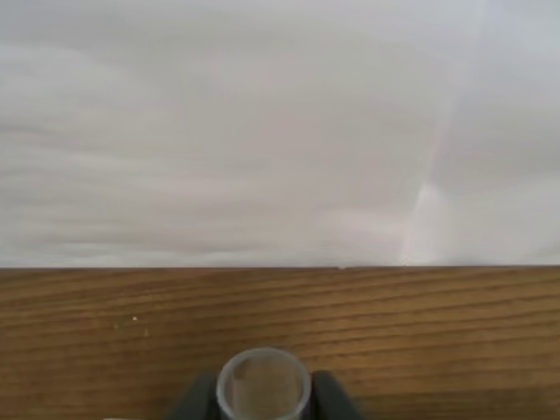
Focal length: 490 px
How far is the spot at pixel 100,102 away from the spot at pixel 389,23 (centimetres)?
13.4 centimetres
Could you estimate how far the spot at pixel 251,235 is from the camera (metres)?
0.280 metres
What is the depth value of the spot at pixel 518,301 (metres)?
0.277 metres
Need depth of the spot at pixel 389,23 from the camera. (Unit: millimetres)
209 millimetres
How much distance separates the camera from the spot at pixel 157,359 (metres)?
0.239 metres
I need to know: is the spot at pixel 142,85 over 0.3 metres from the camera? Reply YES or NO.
NO
